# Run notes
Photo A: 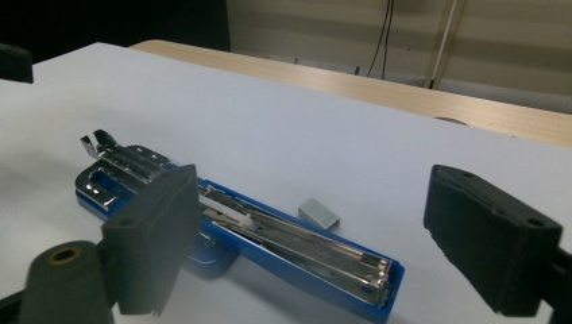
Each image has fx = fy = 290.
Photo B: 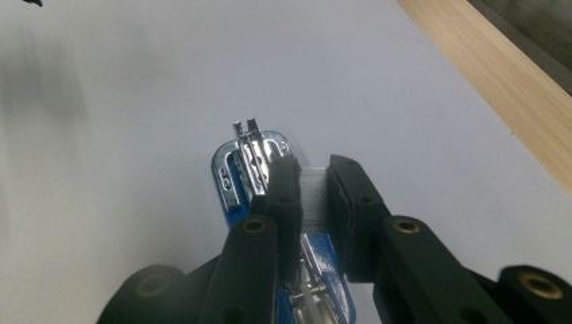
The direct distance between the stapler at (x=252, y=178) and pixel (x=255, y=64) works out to 126 millimeters.
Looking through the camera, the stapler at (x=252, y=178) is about 174 millimeters away.
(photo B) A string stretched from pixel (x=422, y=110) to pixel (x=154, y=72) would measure 226 millimeters.
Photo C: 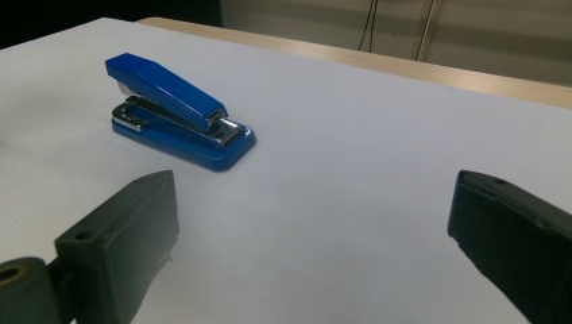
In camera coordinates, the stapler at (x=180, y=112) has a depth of 222 millimeters.
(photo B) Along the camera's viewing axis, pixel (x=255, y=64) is 256 millimeters out.
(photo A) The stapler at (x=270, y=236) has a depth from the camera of 136 millimeters.
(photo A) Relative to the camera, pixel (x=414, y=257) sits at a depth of 160 millimeters.
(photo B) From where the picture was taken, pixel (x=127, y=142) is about 219 millimeters away.
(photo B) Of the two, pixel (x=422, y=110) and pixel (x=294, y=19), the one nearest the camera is pixel (x=422, y=110).
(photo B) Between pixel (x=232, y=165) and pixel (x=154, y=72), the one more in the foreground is pixel (x=232, y=165).
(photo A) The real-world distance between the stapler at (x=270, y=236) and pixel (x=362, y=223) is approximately 69 millimeters.
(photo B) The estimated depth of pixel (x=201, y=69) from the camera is 252 millimeters.
